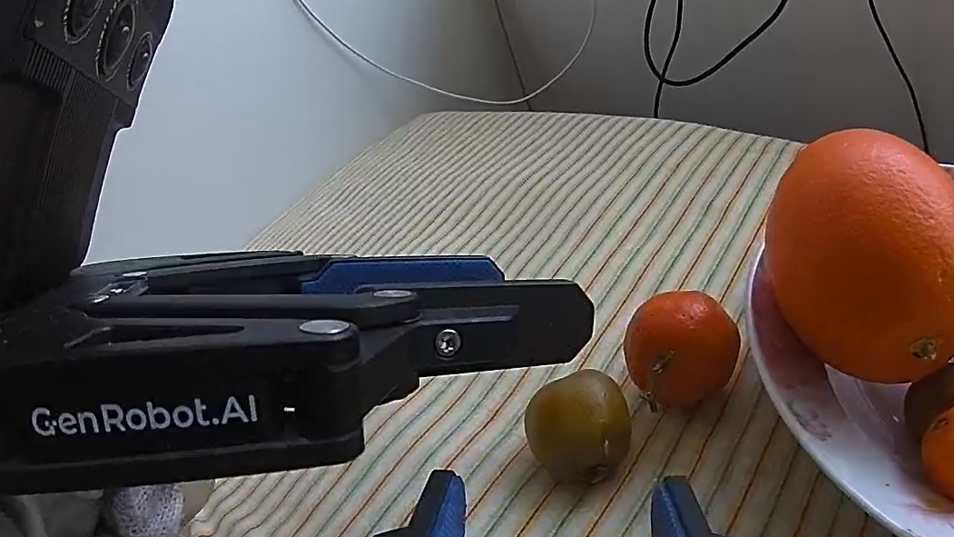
Which direction, left or right in the image, do you nudge the tangerine at (x=873, y=246) to move it farther from the green fruit at (x=575, y=422)? right
Sliding a ruler held flat across the picture from its top edge downward, which of the tangerine at (x=873, y=246) or the green fruit at (x=575, y=422) does the ruler reach first? the tangerine
If the green fruit at (x=575, y=422) and the tangerine at (x=873, y=246) traded places, would the tangerine at (x=873, y=246) end up to the right or left of the green fruit at (x=575, y=422)? left
The floral white plate at (x=818, y=410) lands on which side, left or right, if the image is flipped side-to-side? left
